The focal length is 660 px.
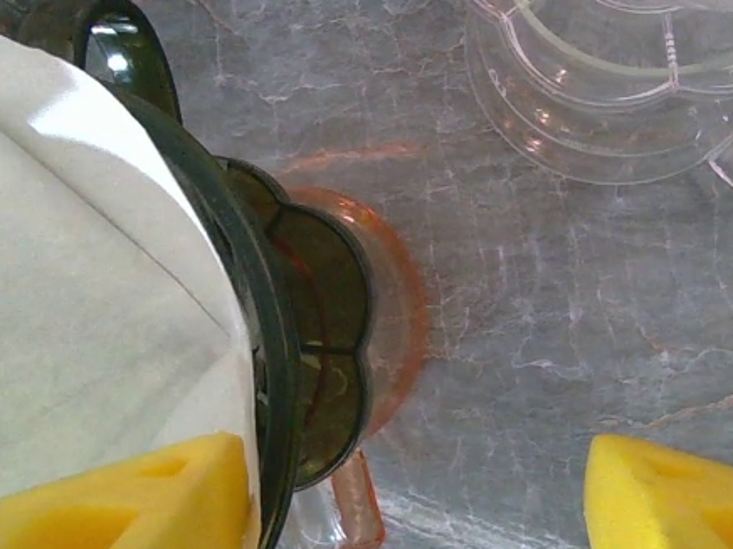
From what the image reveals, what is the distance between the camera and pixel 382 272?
0.249 meters

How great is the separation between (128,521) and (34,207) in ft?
0.250

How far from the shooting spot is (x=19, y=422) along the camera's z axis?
149 mm

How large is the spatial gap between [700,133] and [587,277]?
0.222 ft

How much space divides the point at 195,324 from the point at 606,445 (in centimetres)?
11.2

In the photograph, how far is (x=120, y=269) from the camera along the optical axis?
150 millimetres

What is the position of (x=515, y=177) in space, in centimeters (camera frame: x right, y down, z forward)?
(5.7, -3.8, 24.8)

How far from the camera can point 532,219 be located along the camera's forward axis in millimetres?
247

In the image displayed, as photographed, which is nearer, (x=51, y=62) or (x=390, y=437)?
(x=51, y=62)

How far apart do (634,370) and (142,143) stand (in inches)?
7.96

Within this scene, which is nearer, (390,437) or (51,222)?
(51,222)

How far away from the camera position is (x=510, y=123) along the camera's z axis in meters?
0.248

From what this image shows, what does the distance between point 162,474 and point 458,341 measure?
0.182 meters

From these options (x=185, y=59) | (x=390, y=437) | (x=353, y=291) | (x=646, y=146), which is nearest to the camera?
(x=353, y=291)

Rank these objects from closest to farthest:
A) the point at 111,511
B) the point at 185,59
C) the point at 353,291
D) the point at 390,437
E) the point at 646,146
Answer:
1. the point at 111,511
2. the point at 353,291
3. the point at 646,146
4. the point at 390,437
5. the point at 185,59

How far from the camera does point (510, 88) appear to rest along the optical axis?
0.247 meters

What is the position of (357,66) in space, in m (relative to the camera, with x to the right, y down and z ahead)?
(-0.004, -0.085, 0.263)

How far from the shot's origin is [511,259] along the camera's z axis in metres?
0.249

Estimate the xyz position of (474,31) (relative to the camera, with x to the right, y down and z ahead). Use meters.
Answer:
(0.043, -0.097, 0.251)

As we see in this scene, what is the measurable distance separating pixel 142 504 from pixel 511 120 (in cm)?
20.9

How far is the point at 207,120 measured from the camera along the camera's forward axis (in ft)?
0.917

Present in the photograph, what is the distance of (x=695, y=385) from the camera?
23.3 cm
